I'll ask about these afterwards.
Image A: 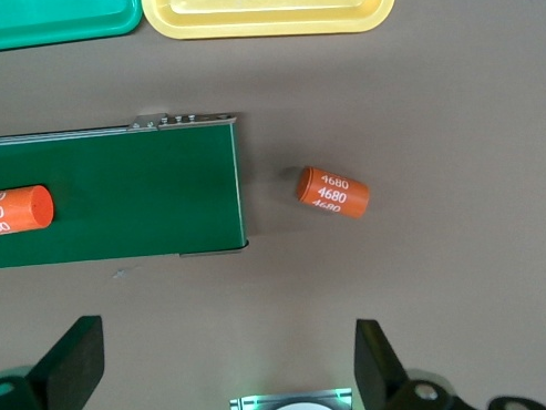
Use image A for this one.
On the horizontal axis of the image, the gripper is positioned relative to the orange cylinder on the right.
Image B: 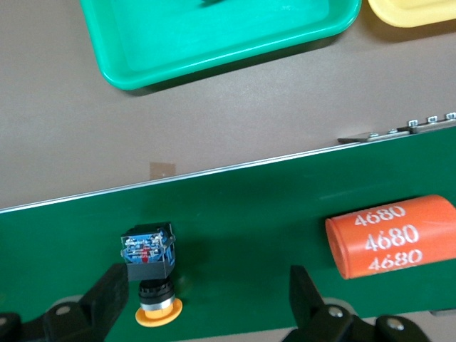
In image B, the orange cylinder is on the right.
